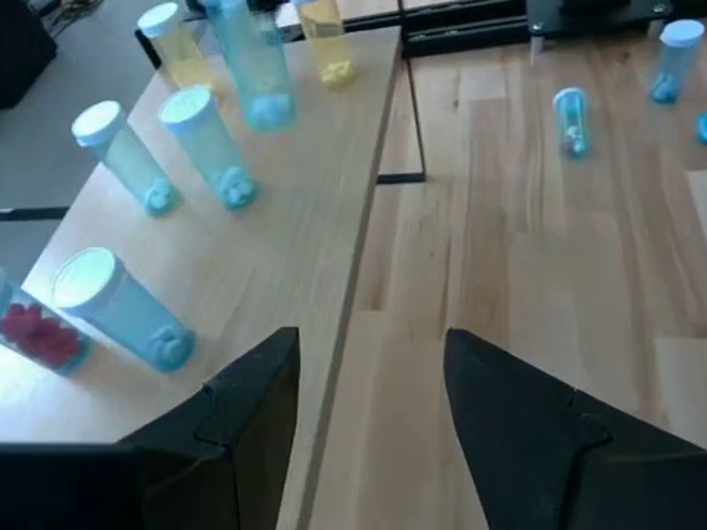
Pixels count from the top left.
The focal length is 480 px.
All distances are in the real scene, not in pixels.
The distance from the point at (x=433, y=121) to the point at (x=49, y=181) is 221.3 cm.
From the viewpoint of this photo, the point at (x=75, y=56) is 284.5 cm away.
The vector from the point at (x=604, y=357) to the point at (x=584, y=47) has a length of 33.6 cm.
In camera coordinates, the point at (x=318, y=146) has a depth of 26.9 cm.
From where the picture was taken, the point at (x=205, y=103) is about 21.7 cm away.
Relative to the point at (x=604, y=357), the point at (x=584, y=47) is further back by 17.7 cm.
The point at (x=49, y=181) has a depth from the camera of 211.7 cm.
